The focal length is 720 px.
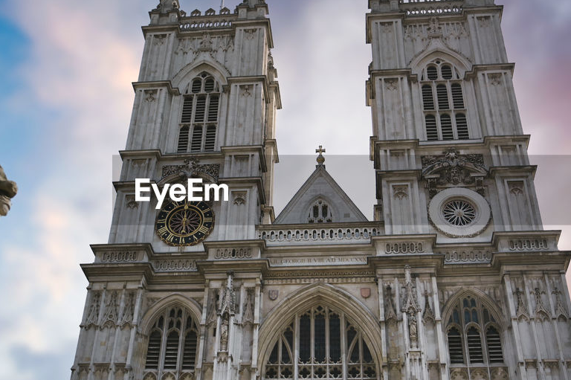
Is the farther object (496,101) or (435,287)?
(496,101)

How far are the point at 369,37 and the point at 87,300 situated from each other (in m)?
17.3

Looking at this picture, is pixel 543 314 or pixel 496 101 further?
pixel 496 101

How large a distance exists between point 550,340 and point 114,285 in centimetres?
1363

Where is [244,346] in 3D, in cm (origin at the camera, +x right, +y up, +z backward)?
(-124, -476, -2188)

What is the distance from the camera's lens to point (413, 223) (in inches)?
968

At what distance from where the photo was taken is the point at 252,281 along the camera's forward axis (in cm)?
2309

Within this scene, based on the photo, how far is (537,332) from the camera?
21525 millimetres

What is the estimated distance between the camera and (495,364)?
21.7 metres

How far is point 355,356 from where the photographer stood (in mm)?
22476

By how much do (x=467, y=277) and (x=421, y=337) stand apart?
321cm

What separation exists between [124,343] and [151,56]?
13.5 m

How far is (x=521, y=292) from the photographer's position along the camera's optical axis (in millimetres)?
22346

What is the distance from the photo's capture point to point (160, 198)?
2620 centimetres

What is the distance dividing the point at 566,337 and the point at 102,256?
48.9 ft

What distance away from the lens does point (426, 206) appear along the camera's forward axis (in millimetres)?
25216

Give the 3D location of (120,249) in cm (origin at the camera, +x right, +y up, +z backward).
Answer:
(-564, -203, -2438)

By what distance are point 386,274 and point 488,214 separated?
4563 millimetres

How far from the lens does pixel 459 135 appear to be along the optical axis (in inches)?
1078

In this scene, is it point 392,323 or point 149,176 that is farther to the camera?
point 149,176

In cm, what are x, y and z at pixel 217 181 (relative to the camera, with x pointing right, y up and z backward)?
(-251, 33, -2635)
